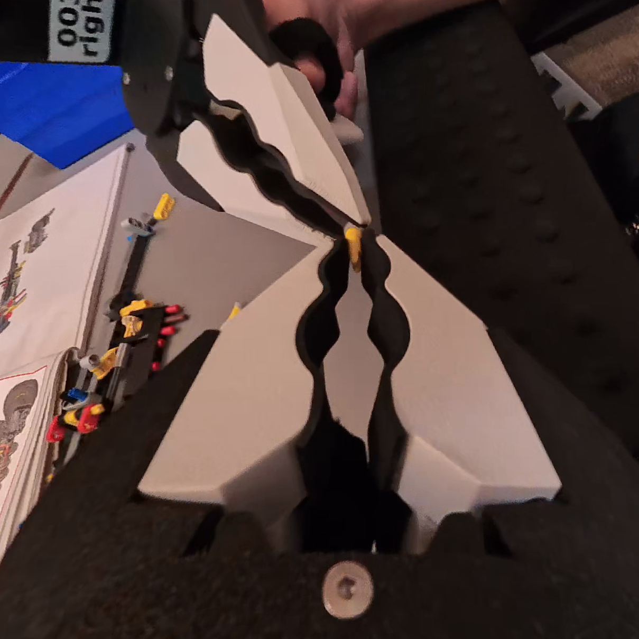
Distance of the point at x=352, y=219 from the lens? 145mm
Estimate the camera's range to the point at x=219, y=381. 86mm
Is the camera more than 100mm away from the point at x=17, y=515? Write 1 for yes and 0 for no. 1
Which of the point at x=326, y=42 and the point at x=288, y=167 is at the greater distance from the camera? the point at x=326, y=42
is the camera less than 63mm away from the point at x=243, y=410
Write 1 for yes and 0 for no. 0
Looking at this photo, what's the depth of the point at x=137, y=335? 287mm
